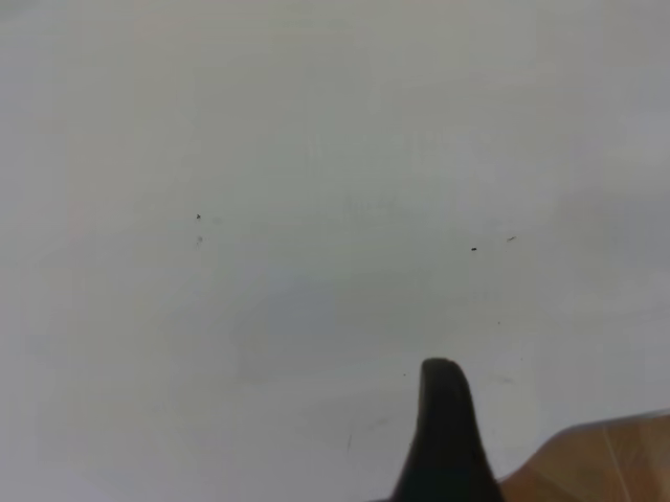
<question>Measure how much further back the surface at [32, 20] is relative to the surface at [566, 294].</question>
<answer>162mm.</answer>
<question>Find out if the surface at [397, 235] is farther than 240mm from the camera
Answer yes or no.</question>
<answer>Yes.</answer>
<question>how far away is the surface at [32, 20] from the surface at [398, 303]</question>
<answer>446mm.</answer>
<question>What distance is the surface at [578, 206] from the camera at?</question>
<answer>474mm.</answer>
